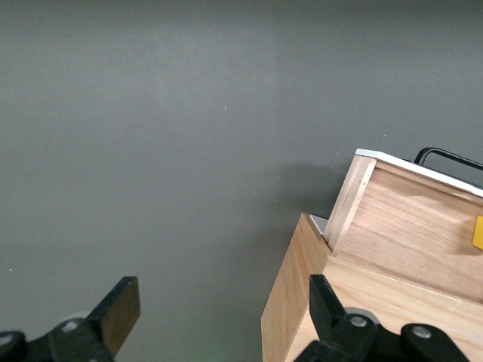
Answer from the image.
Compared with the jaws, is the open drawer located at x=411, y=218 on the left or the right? right
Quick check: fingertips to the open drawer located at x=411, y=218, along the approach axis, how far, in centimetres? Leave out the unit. 29
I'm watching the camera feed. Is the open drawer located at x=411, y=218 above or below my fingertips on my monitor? above
